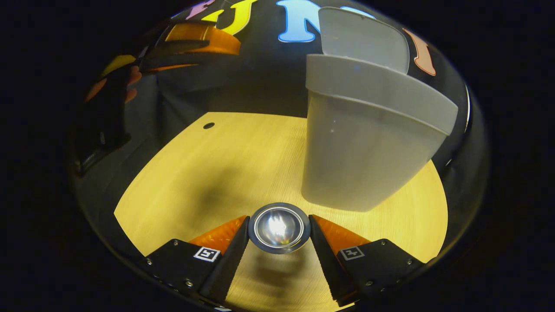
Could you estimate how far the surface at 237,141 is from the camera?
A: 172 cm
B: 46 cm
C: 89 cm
B
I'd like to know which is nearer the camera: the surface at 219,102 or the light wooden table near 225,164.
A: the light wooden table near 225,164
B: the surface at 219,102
A
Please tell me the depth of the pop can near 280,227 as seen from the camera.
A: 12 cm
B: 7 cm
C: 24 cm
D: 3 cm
A
